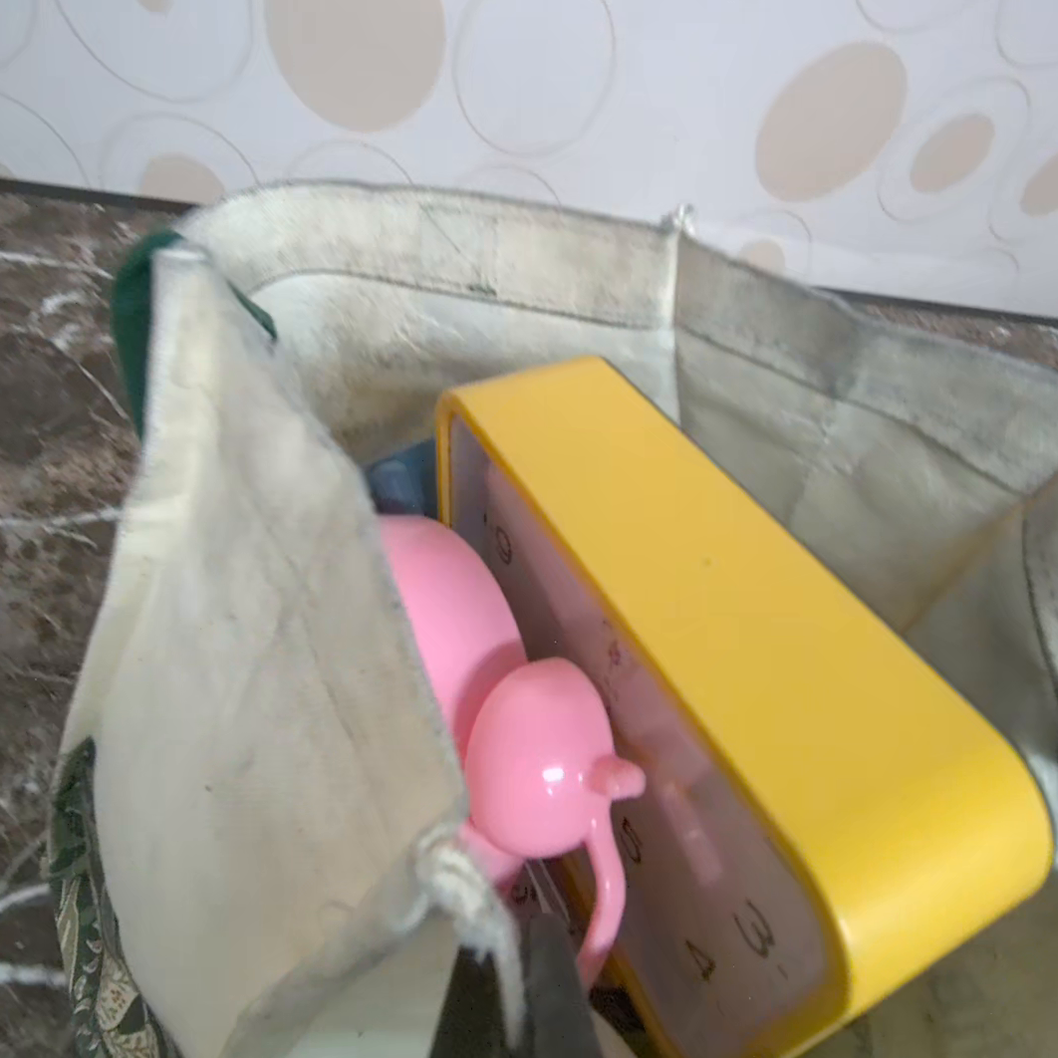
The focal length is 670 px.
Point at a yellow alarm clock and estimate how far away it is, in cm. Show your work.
Location: (751, 643)
Opposite edges: (538, 371), (889, 993)
Size in the image = sqrt((889 - 538)^2 + (993 - 371)^2) = 714 px
True size: about 14.0 cm
Distance = focal length * true size / size in the image = 670 * 14.0 / 714 = 13.1 cm
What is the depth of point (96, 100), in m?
0.409
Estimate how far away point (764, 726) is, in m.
0.120
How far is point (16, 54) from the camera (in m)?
0.385
